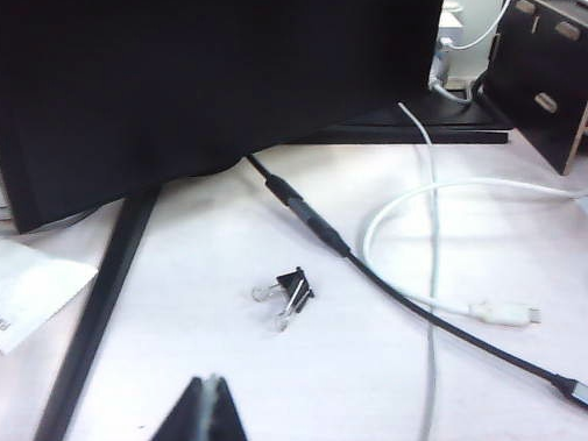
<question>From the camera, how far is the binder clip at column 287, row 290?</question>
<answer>307 mm</answer>
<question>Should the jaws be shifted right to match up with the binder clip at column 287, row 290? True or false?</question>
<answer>true</answer>
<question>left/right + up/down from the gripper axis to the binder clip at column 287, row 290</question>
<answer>right by 22 mm and down by 123 mm</answer>
